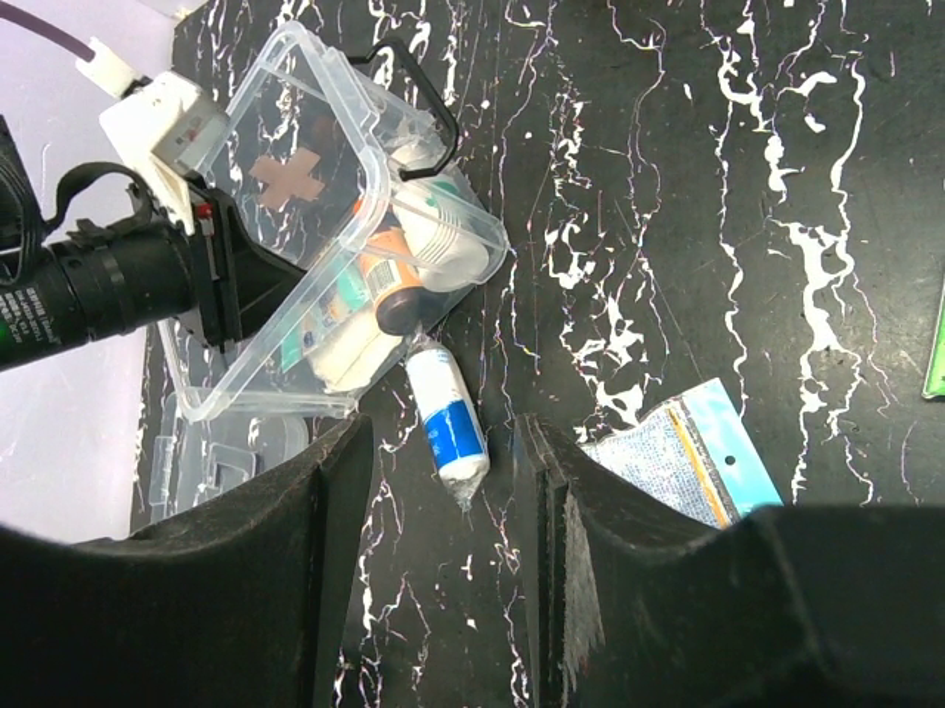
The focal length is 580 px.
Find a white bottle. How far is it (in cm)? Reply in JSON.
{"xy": [454, 434], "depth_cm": 35.3}
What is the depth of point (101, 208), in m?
0.687
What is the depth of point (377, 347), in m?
0.403
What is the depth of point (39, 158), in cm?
64.0
